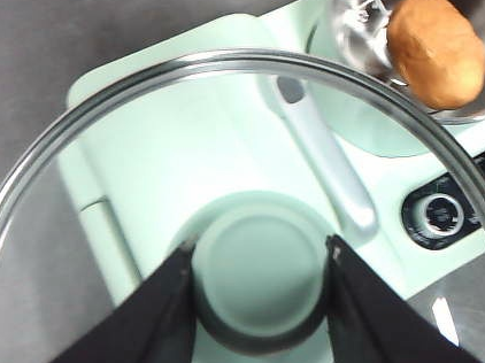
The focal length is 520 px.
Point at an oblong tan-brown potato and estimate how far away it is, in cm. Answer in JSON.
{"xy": [435, 48], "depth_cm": 36.7}
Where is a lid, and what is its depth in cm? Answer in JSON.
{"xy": [210, 147], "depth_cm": 37.8}
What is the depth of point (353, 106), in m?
0.381
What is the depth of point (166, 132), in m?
0.379
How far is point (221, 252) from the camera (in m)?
0.104
